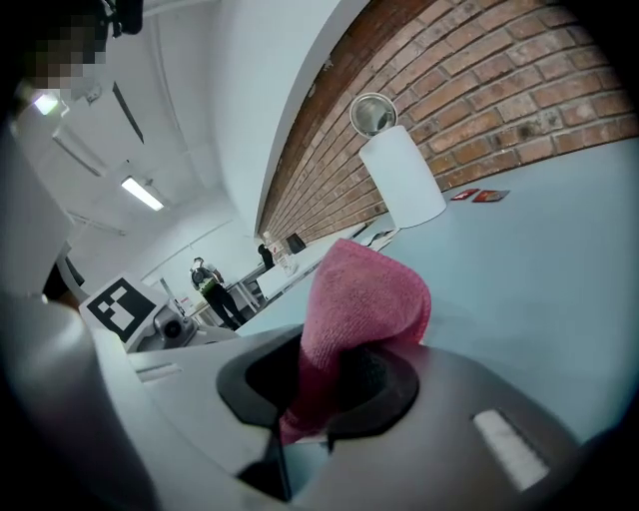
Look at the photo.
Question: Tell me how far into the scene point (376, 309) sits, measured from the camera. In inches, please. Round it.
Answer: I'd estimate 3 inches.

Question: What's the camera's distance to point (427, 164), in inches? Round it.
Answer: Close to 16 inches.

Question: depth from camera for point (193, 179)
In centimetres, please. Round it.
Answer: Looks like 251 centimetres.

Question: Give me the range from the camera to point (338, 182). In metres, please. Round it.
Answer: Close to 0.77 metres.

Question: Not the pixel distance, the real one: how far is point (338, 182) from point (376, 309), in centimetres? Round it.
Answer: Roughly 80 centimetres in a straight line.

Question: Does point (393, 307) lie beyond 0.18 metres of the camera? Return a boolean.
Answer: false

